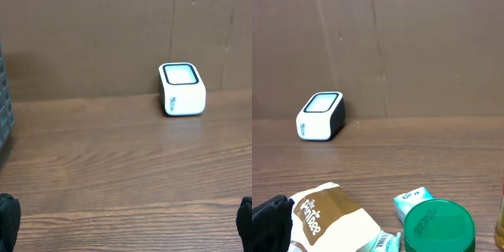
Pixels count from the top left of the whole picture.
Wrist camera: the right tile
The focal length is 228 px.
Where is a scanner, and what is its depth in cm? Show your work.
Location: (320, 116)
Edge pixels: (297, 116), (345, 116)
Apparent size = 345 - 297 = 48 px
Actual size: about 11.6 cm
Distance from the camera = focal length * actual size / apparent size = 228 * 11.6 / 48 = 55.1 cm
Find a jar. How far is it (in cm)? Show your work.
Location: (438, 225)
Edge pixels: (403, 225), (474, 225)
Apparent size = 474 - 403 = 71 px
Actual size: about 6.5 cm
Distance from the camera = focal length * actual size / apparent size = 228 * 6.5 / 71 = 20.9 cm
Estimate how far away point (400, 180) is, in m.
0.401
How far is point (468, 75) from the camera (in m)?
0.573
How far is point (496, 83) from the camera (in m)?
0.569
